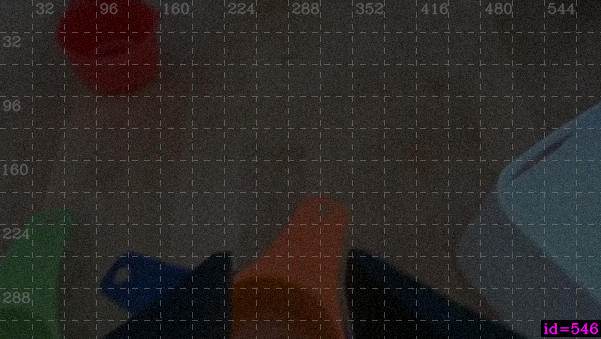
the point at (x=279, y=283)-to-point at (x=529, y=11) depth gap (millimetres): 231
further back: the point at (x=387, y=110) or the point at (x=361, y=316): point at (x=387, y=110)
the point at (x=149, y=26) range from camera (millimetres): 350
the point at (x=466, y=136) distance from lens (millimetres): 364
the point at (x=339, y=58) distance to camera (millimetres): 401
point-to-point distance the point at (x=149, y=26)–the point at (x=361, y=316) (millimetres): 322
